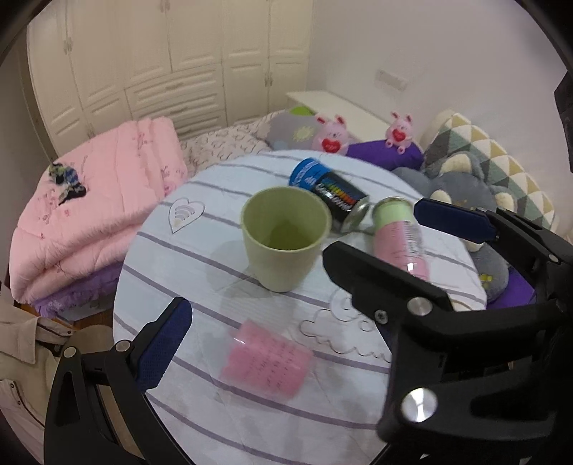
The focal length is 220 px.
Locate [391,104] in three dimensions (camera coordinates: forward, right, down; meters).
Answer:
(1.079, 0.688, -0.820)

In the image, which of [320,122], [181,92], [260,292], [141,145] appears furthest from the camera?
[181,92]

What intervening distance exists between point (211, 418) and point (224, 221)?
0.845 feet

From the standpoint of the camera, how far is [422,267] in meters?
0.20

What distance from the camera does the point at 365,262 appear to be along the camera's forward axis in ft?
0.24

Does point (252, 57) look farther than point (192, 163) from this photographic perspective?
Yes

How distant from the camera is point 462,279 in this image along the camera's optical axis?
0.26m

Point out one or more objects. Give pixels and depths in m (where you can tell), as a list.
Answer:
- clear pink container (267,359)
- pale green cup (284,236): 0.259 m
- pink quilt (93,211): 0.537 m
- round striped table (200,272): 0.261 m

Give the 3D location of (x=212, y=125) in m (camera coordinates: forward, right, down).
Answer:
(1.694, -0.599, -0.964)

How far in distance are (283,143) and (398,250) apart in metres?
1.05

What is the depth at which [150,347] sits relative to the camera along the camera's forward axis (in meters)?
0.07

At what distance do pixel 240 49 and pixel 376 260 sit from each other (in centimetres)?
193.3

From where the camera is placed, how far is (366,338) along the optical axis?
216 millimetres

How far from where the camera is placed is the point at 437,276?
0.26m

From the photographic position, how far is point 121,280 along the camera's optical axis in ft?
0.81

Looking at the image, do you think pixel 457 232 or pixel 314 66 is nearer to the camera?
pixel 457 232

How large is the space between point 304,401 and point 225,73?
196.4 cm

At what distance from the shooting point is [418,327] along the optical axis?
4.5 centimetres
